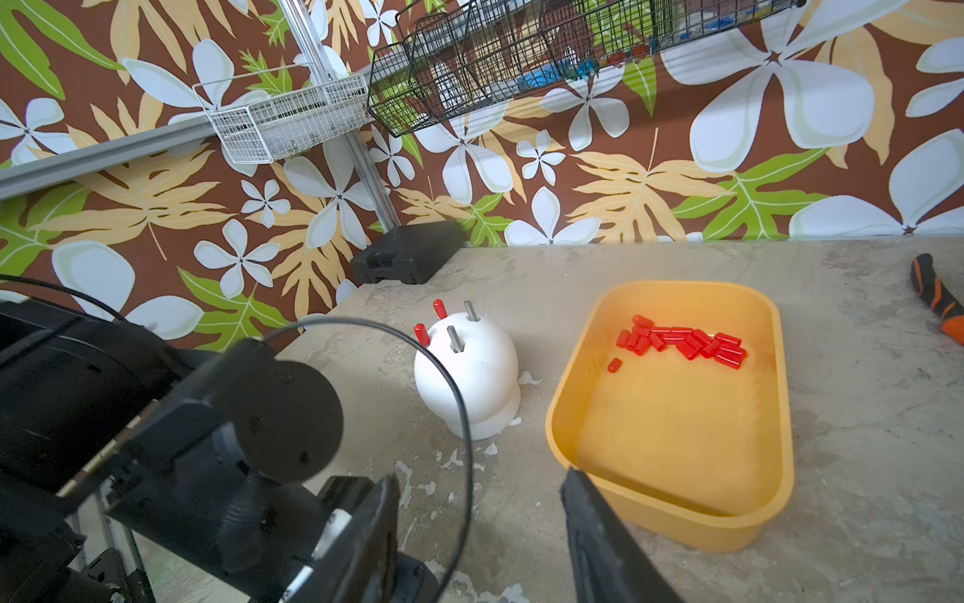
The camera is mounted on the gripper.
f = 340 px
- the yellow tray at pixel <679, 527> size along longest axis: 24.4cm
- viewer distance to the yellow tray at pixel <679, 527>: 22.7cm
